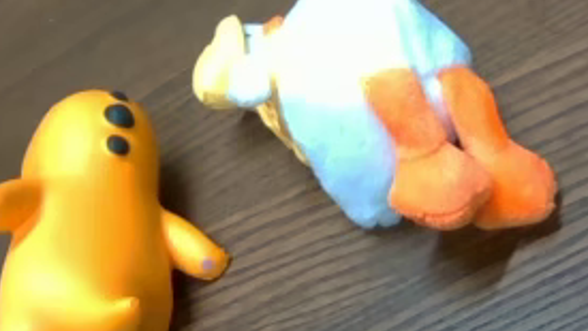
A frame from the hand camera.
Which is the far one, the spot at pixel (304, 233) or the spot at pixel (97, 265)?
The spot at pixel (304, 233).

Distance of the spot at pixel (150, 11) from the lens in centimetres?
About 46.0 cm.

distance camera the spot at pixel (422, 210)
Measure in centimetres.
About 22.1 cm.

